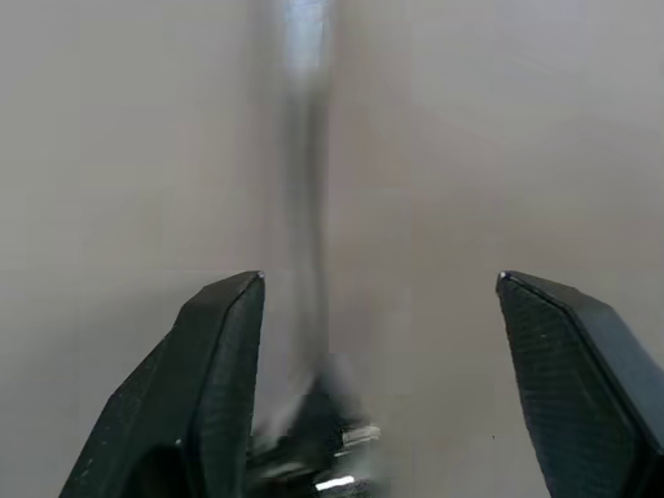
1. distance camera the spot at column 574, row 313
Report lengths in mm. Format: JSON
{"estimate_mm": 75}
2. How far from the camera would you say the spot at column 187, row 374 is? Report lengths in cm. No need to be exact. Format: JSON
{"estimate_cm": 7}
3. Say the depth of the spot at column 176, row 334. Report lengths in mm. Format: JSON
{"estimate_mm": 73}
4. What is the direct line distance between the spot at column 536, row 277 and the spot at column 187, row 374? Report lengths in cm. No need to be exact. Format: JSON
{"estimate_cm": 7}
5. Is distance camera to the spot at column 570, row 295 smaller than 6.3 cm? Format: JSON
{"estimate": false}
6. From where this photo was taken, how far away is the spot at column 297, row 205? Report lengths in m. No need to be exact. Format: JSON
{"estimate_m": 0.11}
